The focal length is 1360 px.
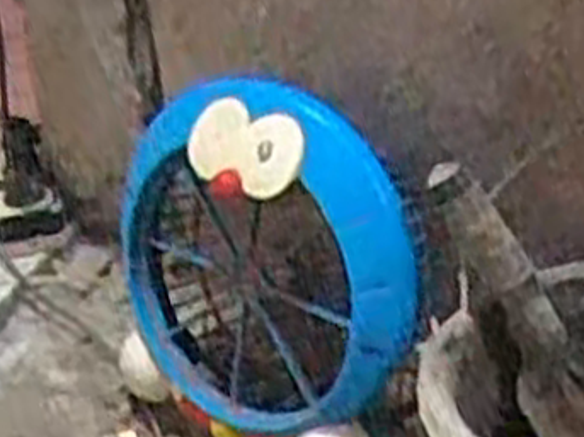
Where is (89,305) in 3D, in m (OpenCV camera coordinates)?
(-0.159, 0.068, 1.058)

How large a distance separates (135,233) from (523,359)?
0.905ft

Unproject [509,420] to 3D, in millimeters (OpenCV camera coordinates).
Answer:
(133, 124, 825)

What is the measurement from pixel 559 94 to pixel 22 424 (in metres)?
0.435

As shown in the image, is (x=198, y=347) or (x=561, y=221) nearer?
(x=561, y=221)

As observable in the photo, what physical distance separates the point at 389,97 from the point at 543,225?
0.501 ft

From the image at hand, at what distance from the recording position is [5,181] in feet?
3.595

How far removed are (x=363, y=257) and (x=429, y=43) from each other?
0.177 meters

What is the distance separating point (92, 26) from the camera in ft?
3.424

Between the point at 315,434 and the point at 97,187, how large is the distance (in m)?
0.311

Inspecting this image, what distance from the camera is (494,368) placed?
816 millimetres

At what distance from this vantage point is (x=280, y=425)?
34.67 inches

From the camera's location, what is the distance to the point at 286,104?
825 millimetres

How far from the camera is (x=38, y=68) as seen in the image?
112.4cm

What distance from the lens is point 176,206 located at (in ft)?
2.983

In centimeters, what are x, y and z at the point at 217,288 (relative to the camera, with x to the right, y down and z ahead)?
(-5.4, 5.0, 96.5)

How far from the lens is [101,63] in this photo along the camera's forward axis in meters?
1.113

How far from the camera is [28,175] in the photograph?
43.23 inches

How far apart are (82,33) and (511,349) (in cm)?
44.8
